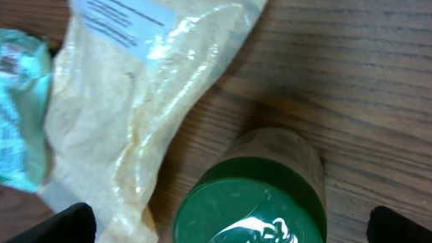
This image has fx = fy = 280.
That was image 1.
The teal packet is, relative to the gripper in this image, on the left.
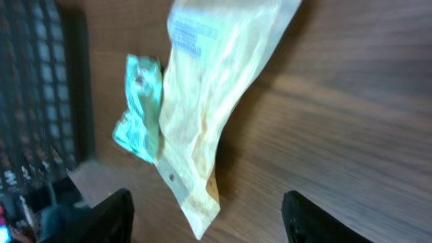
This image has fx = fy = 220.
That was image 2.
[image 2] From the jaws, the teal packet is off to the left as seen in the photo.
